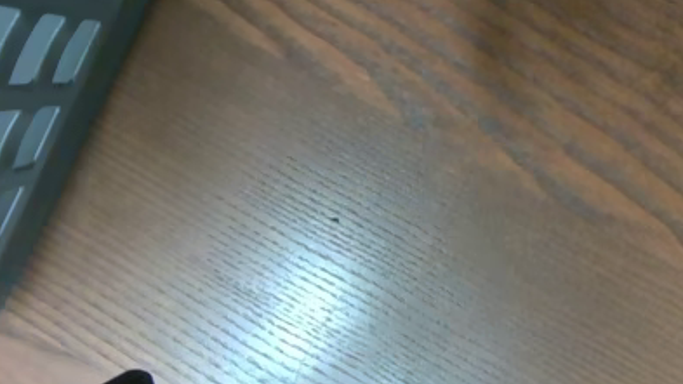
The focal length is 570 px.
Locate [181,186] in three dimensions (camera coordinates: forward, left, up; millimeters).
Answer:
(283, 75, 2)

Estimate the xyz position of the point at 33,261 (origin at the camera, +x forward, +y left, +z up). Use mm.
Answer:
(306, 152, -35)

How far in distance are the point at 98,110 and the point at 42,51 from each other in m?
0.075

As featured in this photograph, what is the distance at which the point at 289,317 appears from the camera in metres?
0.281

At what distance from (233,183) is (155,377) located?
0.111 metres

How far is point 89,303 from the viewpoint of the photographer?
0.994ft

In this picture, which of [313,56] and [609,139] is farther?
[313,56]

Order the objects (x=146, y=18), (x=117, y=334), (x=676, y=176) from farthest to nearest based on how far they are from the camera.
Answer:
(x=117, y=334), (x=146, y=18), (x=676, y=176)

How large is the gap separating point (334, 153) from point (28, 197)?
130 mm

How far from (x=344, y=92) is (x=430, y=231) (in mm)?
74

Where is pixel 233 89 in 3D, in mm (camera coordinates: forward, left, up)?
(270, 48, 47)

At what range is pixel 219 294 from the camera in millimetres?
287

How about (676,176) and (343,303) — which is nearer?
(676,176)

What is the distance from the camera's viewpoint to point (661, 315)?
0.794ft

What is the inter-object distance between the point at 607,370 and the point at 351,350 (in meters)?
0.123

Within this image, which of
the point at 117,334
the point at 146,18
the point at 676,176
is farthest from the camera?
the point at 117,334

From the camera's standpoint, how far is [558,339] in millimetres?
254

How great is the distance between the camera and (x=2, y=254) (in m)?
0.268

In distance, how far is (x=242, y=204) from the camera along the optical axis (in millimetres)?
277

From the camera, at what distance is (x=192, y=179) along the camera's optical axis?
281 millimetres

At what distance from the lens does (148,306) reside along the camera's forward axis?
0.296 metres

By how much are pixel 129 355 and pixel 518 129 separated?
0.735 feet

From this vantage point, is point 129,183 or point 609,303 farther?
point 129,183
